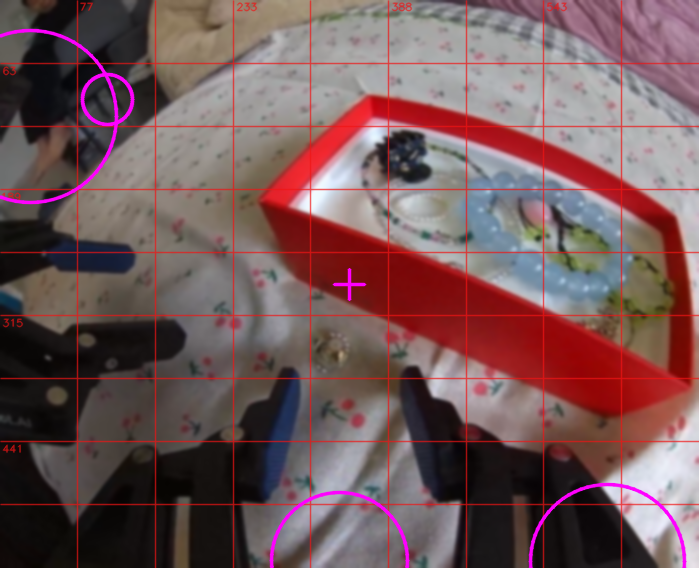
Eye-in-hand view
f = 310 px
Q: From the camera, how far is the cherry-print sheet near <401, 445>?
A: 11.2 centimeters
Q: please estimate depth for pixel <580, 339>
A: 7.3 centimeters
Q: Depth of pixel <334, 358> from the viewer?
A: 13.5 centimeters
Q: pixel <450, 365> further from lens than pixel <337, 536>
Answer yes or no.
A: yes
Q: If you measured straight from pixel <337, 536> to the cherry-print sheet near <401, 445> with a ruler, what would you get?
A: 4.6 centimeters
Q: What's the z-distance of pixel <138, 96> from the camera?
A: 77.3 centimeters
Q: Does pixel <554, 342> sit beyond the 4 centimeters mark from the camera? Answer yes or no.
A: yes
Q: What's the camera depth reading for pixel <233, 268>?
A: 15.8 centimeters
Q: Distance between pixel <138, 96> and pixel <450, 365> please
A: 126.0 centimeters
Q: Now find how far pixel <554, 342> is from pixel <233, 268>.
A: 15.1 centimeters
